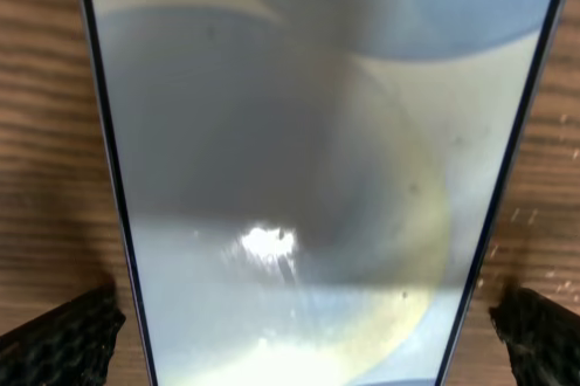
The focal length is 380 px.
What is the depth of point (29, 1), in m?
0.07
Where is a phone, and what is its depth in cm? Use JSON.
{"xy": [315, 88], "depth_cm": 7.1}
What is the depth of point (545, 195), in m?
0.08
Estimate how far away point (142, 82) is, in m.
0.07
